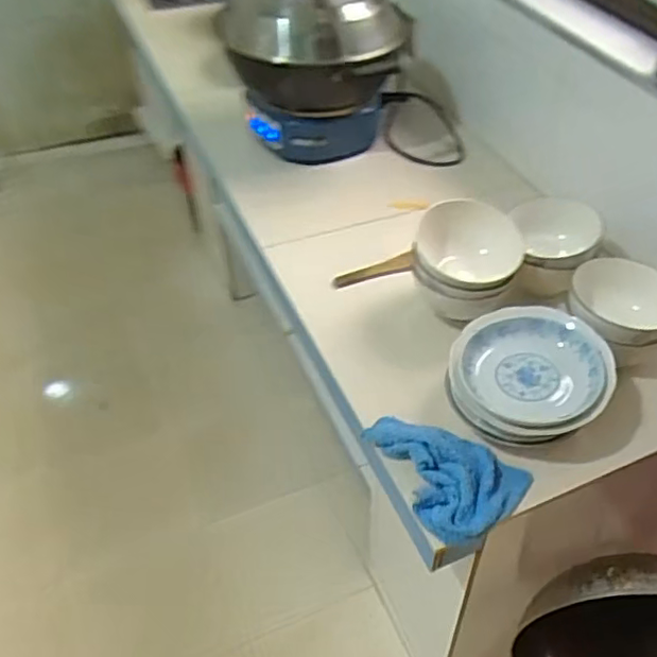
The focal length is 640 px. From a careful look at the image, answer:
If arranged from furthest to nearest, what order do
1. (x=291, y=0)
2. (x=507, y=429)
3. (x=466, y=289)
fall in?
(x=291, y=0) → (x=466, y=289) → (x=507, y=429)

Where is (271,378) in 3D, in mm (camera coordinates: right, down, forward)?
(-162, 150, 1896)

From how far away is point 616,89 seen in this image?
42.65 inches

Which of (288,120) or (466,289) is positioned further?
(288,120)

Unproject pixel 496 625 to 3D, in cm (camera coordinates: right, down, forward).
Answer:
(34.4, 61.2, 123.9)

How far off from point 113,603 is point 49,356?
93.6 cm

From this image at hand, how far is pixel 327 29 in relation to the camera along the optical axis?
118.4 centimetres

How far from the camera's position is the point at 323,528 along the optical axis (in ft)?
4.817

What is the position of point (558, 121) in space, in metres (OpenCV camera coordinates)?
(0.419, -0.372, 1.156)

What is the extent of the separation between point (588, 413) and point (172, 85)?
1.192 m

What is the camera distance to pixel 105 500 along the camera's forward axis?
1709 millimetres

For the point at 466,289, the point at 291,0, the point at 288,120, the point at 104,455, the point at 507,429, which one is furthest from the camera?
the point at 104,455

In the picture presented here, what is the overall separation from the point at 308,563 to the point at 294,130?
2.990ft

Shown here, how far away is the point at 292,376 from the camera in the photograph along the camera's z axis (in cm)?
189.8

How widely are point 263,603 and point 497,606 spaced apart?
499 millimetres

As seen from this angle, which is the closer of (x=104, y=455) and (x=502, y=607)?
(x=502, y=607)

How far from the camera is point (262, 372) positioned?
190.3 centimetres

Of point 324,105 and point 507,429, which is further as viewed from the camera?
point 324,105

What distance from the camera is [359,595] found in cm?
135.7

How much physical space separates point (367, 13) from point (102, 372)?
126.9cm

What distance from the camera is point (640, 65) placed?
98.1cm

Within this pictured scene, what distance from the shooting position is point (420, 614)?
1.445 m

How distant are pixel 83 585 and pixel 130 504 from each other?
1.058 feet
